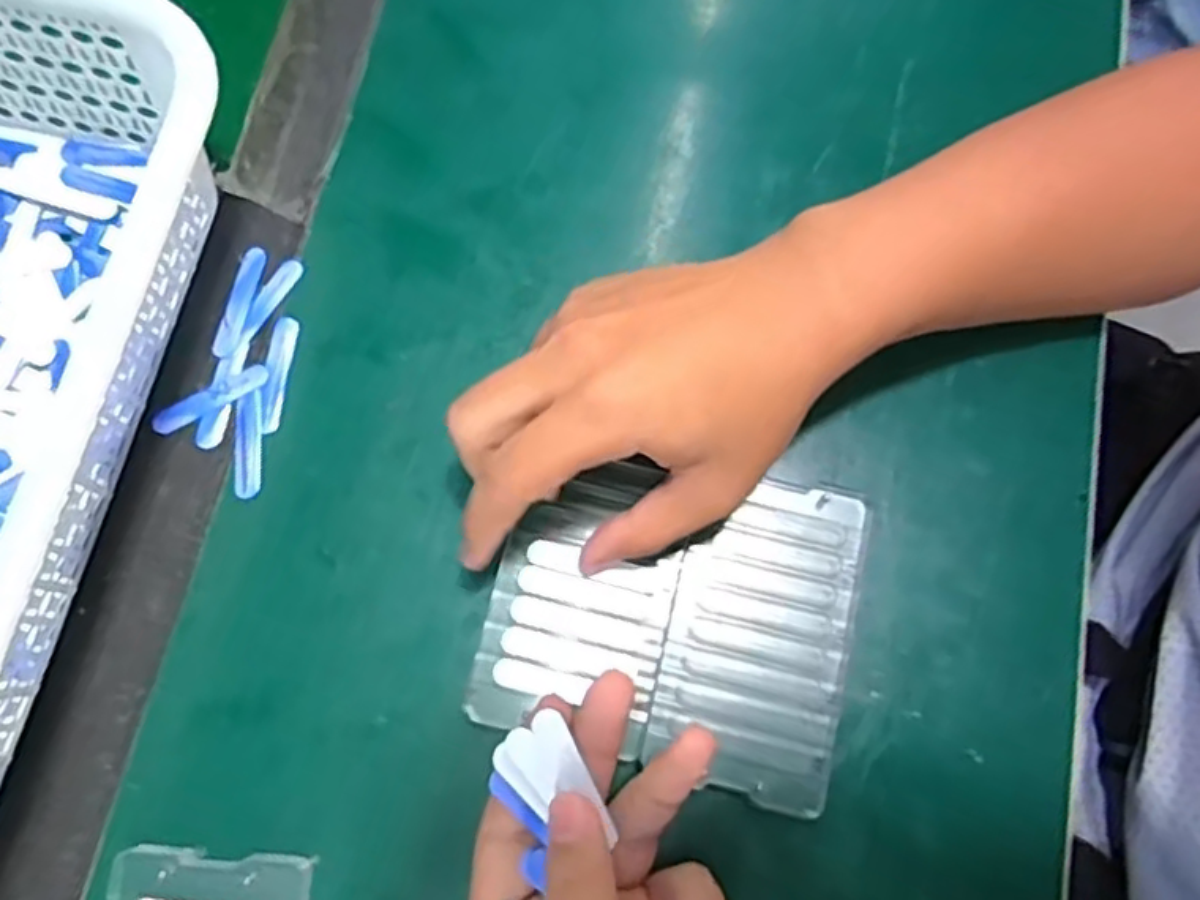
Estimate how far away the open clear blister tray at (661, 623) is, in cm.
33.8
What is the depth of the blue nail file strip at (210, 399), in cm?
36.8
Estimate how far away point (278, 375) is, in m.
0.371
